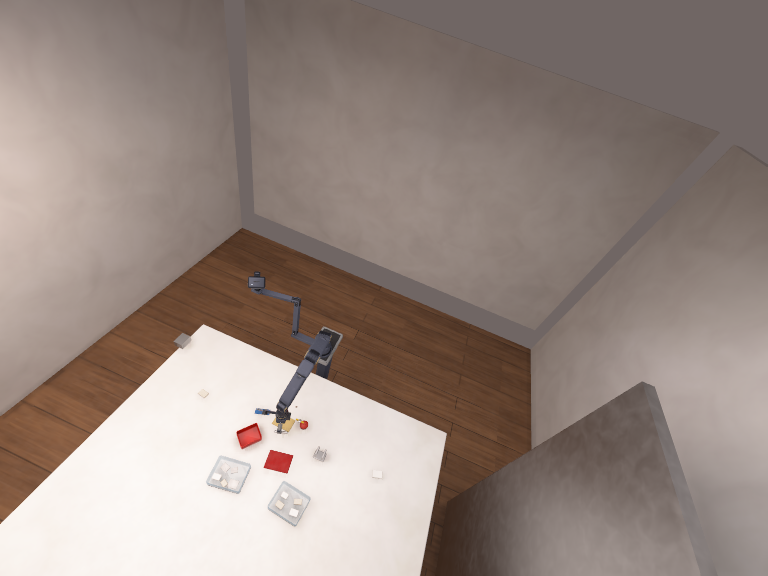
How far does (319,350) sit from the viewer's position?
5.916ft

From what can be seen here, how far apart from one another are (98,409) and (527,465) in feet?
9.956

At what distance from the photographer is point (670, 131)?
258.6 centimetres

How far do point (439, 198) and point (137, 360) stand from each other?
127.47 inches

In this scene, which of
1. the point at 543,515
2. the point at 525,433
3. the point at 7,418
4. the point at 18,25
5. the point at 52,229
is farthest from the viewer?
the point at 525,433

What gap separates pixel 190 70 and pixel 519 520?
382.0cm

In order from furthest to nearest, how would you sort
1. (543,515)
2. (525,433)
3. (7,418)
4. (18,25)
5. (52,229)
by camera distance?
(525,433) → (7,418) → (52,229) → (18,25) → (543,515)

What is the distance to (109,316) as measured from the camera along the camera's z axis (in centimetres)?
286.2

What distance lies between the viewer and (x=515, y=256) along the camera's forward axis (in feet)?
12.114

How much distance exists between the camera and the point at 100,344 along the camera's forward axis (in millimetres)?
2827

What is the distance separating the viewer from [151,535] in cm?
154.8

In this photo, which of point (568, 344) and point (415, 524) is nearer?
point (415, 524)

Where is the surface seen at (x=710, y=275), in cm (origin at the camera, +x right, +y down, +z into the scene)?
(199.9, -7.7, 200.2)

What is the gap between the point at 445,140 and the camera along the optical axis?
10.360 feet

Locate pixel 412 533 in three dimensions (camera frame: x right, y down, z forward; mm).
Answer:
(157, 1351, 1799)

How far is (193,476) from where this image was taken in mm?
1741

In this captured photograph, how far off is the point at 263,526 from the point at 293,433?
472mm

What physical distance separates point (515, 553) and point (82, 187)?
337.7 cm

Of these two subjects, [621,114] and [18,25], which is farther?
[621,114]

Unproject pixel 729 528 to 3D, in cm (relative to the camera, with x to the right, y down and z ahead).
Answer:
(148.7, 103.5, 140.7)

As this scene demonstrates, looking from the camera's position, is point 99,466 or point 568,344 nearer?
point 99,466

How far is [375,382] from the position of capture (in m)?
3.202

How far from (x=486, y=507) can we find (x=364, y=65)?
3591mm
